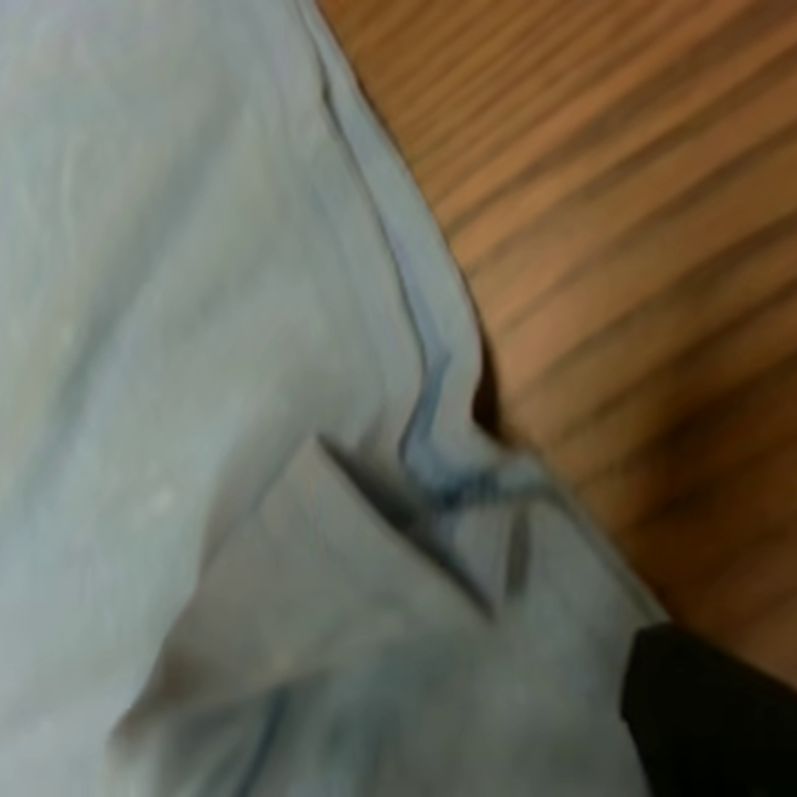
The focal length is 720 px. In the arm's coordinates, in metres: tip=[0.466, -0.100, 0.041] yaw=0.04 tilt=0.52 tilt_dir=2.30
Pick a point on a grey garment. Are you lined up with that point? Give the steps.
Grey garment: pixel (114, 291)
Spot straight below the gripper: (380, 574)
Gap right in the image ≈ -0.062 m
Gap up in the image ≈ 0.056 m
Image right, in the arm's axes = (cos(yaw), sin(yaw)) = (cos(0.04), sin(0.04)) = (0.999, 0.040)
Image up, in the arm's axes = (-sin(yaw), cos(yaw)) = (-0.040, 0.999)
Move = gap right × image right + gap up × image up = -0.062 × (0.999, 0.040) + 0.056 × (-0.040, 0.999) = (-0.064, 0.053) m
Goal = tip + move = (0.466, -0.100) + (-0.064, 0.053) = (0.402, -0.047) m
Length of the move = √((-0.064)² + 0.053²) = 0.083 m
Lined up (within 0.02 m)? 0.083 ≥ 0.02, so no
